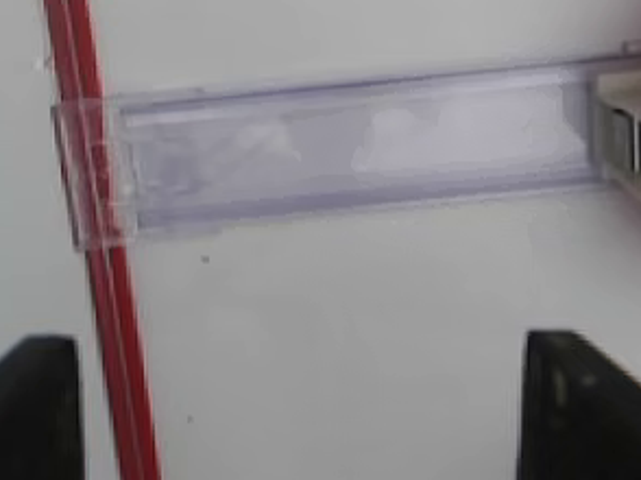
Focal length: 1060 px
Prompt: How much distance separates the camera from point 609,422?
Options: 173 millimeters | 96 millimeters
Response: 96 millimeters

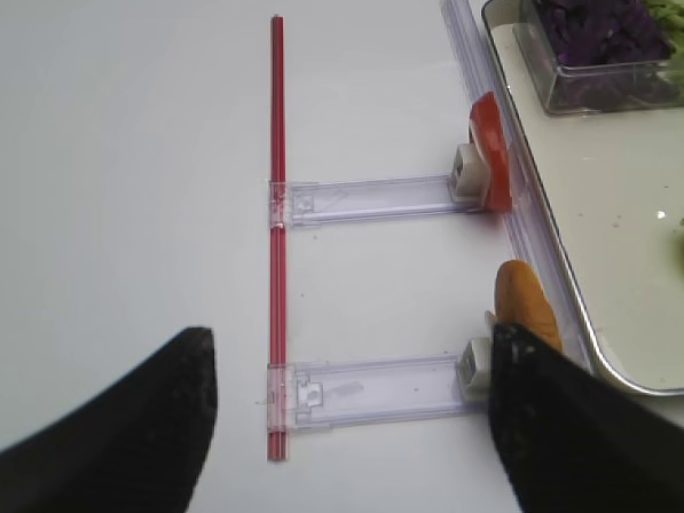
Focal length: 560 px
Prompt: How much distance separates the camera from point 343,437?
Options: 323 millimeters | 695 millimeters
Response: 323 millimeters

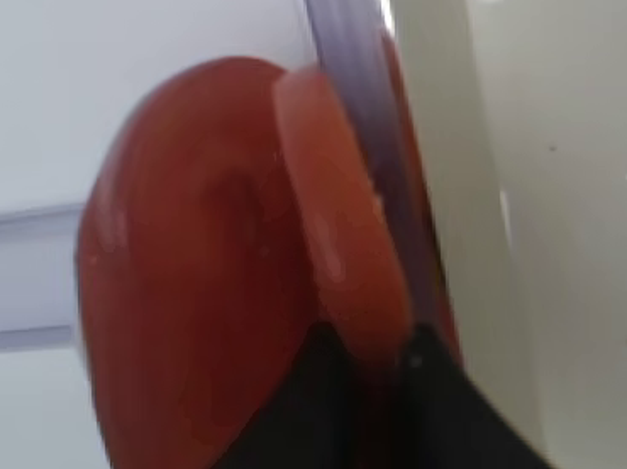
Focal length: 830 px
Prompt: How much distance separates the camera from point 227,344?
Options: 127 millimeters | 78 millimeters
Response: 127 millimeters

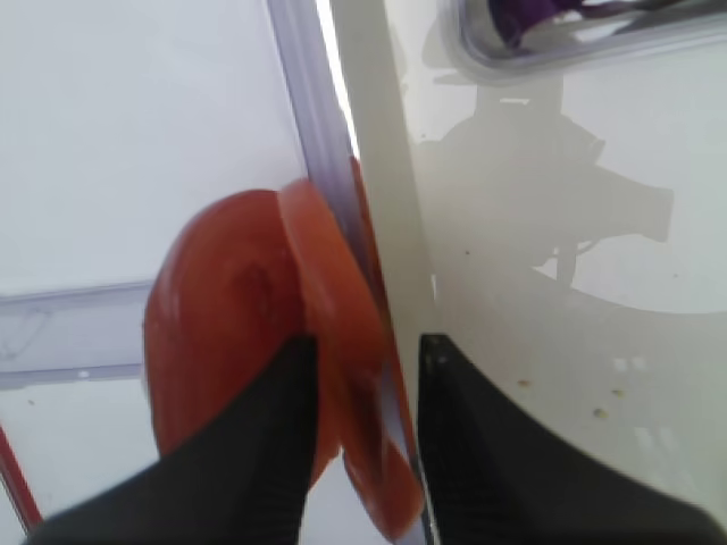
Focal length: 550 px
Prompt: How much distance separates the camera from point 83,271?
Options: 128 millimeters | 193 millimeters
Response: 193 millimeters

